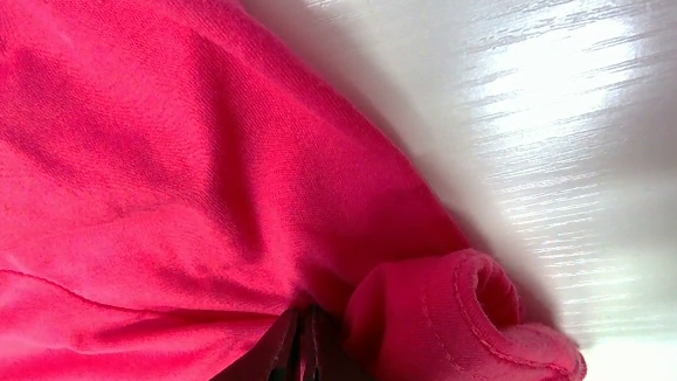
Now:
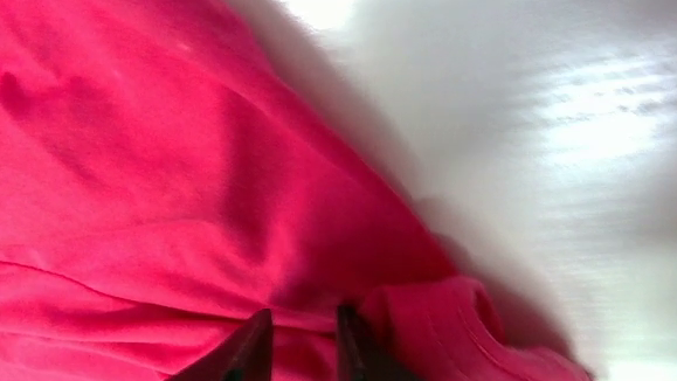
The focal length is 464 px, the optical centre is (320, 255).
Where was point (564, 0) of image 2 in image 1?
out of view
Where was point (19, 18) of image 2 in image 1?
out of view
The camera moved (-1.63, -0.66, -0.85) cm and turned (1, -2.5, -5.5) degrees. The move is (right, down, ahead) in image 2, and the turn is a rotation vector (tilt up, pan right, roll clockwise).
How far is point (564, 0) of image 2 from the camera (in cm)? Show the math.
Same point in image 1: out of view, so can't triangulate
Depth by eye ≈ 8.7 cm
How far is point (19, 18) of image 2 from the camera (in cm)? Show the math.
Same point in image 1: out of view, so can't triangulate
Depth by eye ≈ 10.6 cm
